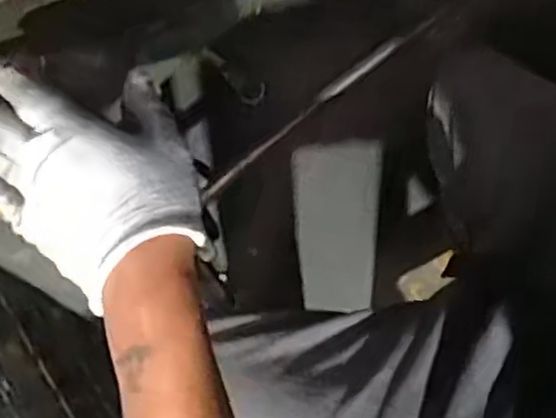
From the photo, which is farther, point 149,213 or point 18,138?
point 18,138

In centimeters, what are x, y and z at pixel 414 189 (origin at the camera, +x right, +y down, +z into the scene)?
(22.4, -3.1, 109.0)

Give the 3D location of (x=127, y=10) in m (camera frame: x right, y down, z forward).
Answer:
(-0.106, -0.140, 0.497)

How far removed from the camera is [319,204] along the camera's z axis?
111.0cm

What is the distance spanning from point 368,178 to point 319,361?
0.547 meters

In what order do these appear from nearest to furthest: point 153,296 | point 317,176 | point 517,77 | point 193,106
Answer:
point 153,296 < point 517,77 < point 317,176 < point 193,106

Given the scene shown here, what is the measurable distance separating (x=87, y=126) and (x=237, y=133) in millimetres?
902

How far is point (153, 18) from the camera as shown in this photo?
1.700 ft

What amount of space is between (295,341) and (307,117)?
1.534 ft

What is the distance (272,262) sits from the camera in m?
1.134

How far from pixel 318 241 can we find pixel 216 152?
0.875 ft

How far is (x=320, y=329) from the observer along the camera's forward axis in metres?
0.605

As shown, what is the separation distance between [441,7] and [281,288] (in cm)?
51.3

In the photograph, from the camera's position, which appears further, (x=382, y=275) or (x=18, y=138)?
(x=382, y=275)

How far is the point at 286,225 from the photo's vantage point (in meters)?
1.124

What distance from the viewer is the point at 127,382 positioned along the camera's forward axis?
317 mm

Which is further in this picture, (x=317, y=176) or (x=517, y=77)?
(x=317, y=176)

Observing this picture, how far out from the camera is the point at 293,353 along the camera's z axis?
0.597m

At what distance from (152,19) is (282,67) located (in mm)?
681

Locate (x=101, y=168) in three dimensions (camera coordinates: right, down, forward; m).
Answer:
(-0.085, -0.019, 0.341)

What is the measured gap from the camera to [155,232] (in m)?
0.329

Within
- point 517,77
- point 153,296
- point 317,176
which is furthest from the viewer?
point 317,176

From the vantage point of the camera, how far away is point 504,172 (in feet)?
1.993
